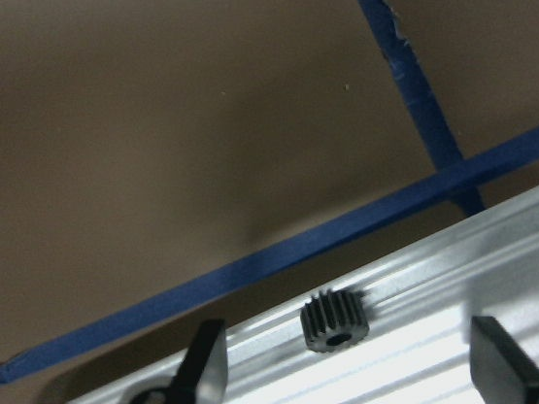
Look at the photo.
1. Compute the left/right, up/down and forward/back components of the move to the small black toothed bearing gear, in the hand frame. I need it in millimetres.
left 5, then up 9, then back 8
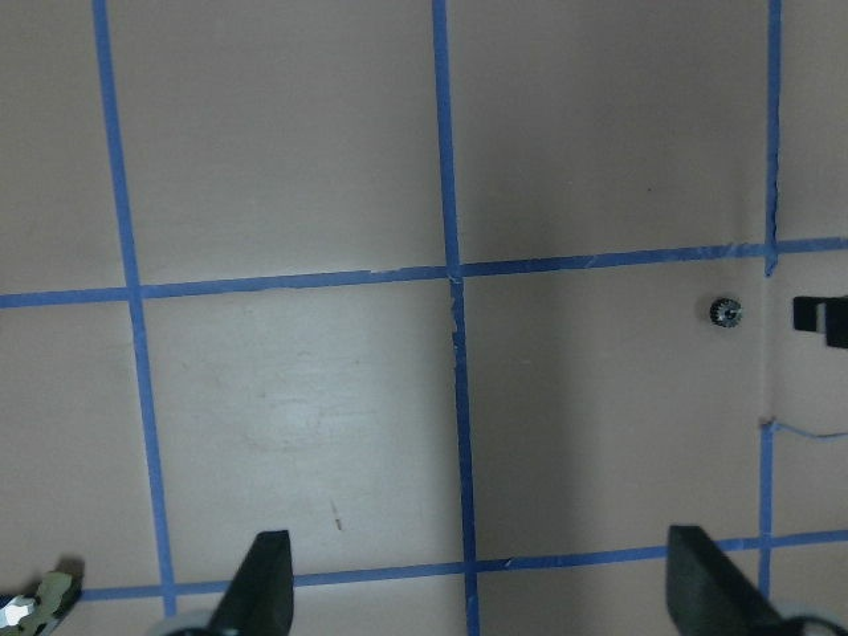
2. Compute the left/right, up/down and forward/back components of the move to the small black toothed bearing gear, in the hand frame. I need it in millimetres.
right 212, then up 30, then forward 314
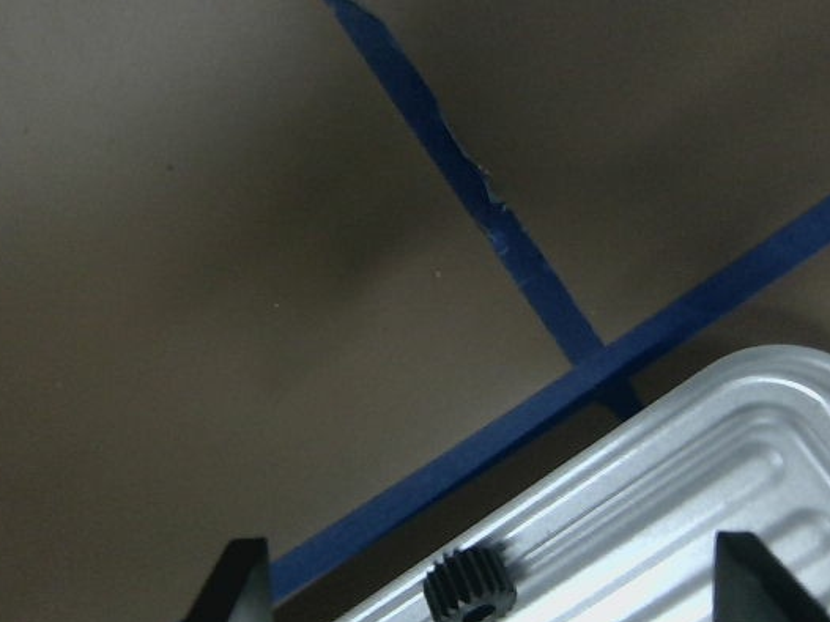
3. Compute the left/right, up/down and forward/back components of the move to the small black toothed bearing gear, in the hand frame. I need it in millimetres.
left 3, then down 20, then forward 19
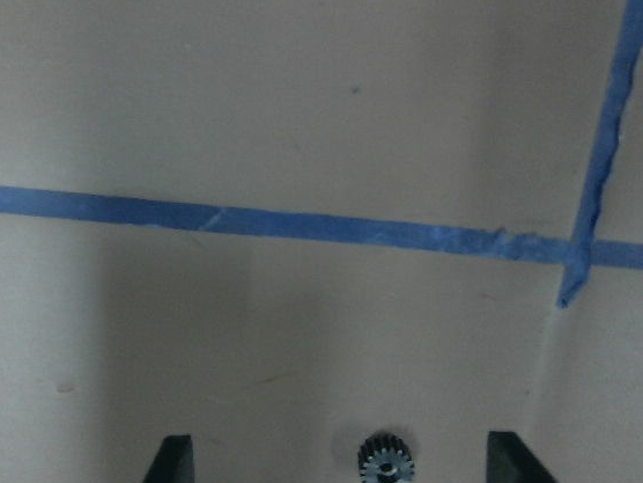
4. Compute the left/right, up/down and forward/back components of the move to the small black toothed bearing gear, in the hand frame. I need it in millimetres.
right 23, then down 30, then forward 49
